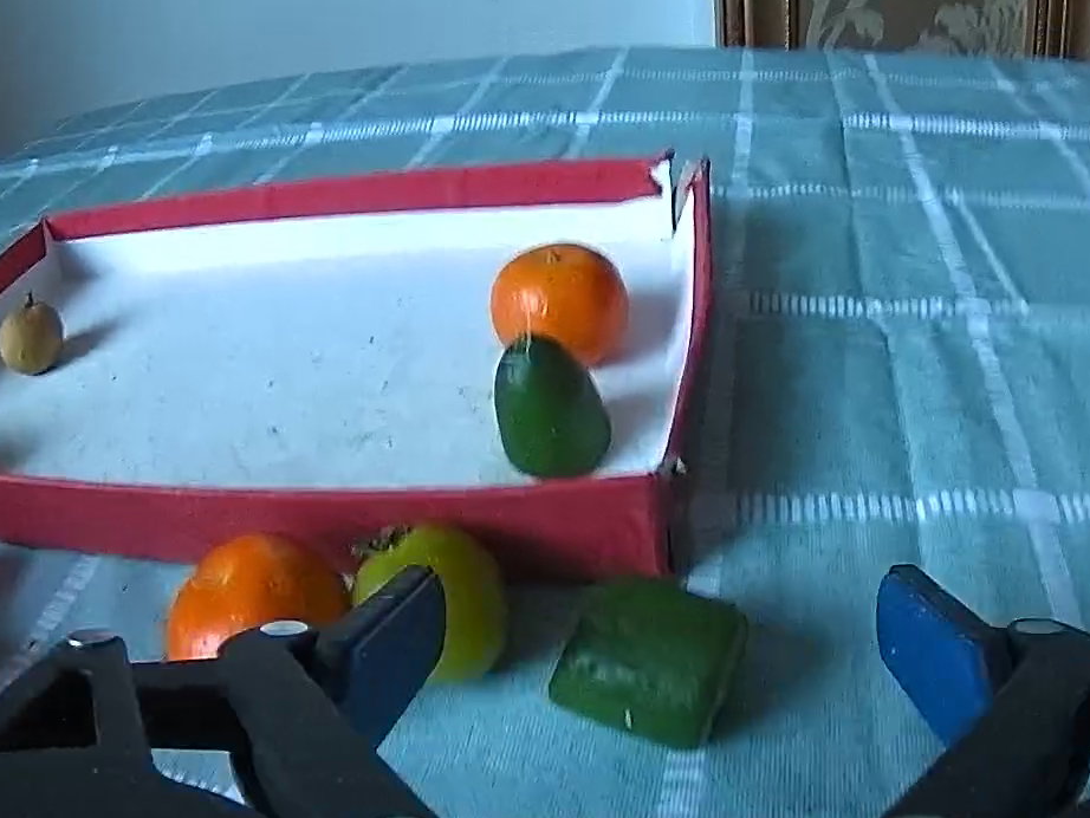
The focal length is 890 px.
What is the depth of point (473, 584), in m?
0.179
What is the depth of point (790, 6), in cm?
82.8
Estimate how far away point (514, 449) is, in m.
0.238
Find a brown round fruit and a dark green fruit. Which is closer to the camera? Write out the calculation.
Brown round fruit: pixel (31, 336), depth ≈ 29.1 cm
Dark green fruit: pixel (556, 432), depth ≈ 23.3 cm
Compare the depths: 23.3 < 29.1
Answer: dark green fruit
